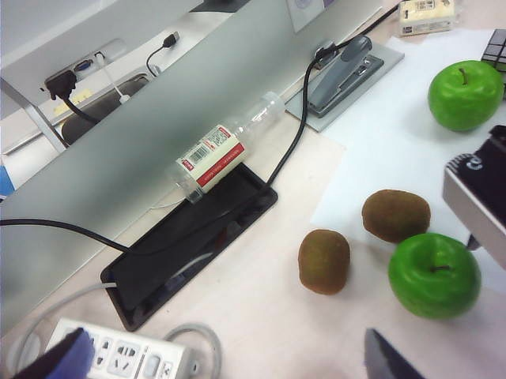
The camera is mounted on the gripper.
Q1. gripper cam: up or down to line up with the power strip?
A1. Down in the wrist-cam view.

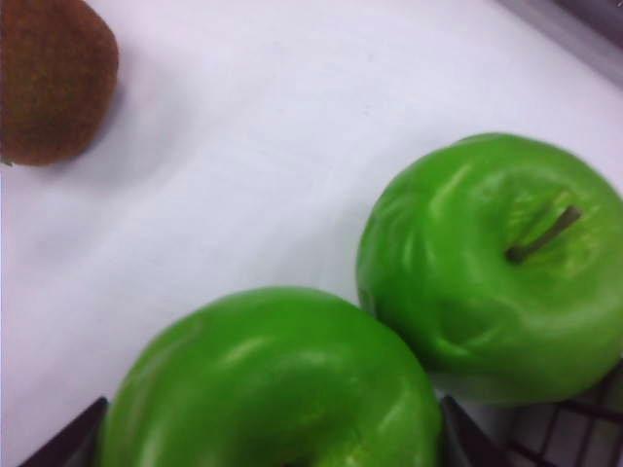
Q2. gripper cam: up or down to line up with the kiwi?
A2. Up in the wrist-cam view.

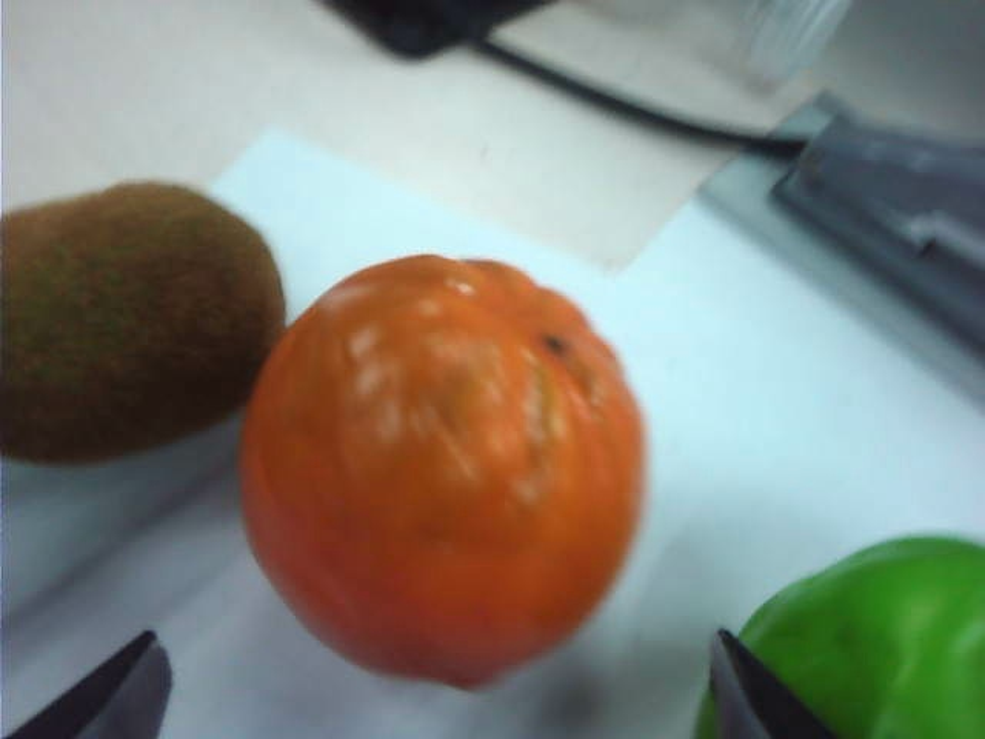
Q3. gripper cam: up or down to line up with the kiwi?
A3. Up in the wrist-cam view.

